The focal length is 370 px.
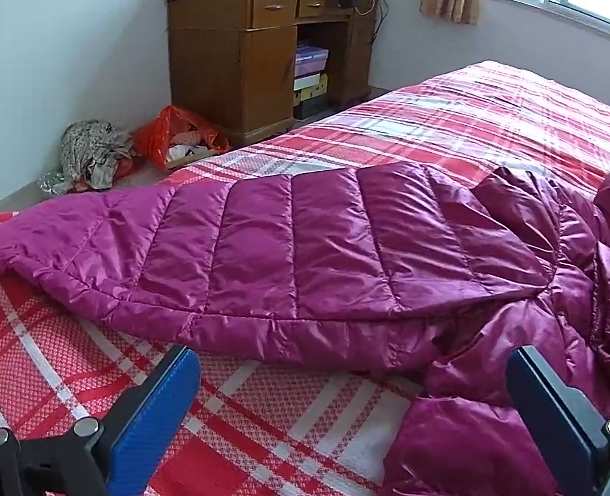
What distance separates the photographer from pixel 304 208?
0.222m

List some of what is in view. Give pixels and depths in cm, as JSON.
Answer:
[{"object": "magenta quilted puffer jacket", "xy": [324, 261], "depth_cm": 18.6}, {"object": "orange bag", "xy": [181, 135], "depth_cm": 144.6}, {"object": "wooden desk", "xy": [252, 69], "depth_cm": 137.1}]

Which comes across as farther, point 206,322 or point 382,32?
point 382,32

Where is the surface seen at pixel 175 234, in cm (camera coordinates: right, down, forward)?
(-7.9, -0.8, 21.4)

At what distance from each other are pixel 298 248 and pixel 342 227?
0.090 feet

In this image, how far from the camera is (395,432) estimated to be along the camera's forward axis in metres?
0.137

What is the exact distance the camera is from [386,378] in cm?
15.7

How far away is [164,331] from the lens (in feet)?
0.537

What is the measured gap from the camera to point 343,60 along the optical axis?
6.135ft

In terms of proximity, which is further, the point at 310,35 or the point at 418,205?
the point at 310,35

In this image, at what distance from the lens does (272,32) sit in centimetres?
133.5

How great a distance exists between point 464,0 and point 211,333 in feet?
6.886

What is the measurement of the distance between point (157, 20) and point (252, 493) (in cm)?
186.1

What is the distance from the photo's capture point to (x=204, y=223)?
0.222 meters

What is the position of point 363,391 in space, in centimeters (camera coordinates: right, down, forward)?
(2.4, 6.3, 15.2)

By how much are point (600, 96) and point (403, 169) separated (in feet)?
6.685

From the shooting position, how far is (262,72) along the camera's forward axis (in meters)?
1.416

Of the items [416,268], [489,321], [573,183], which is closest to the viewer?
[489,321]
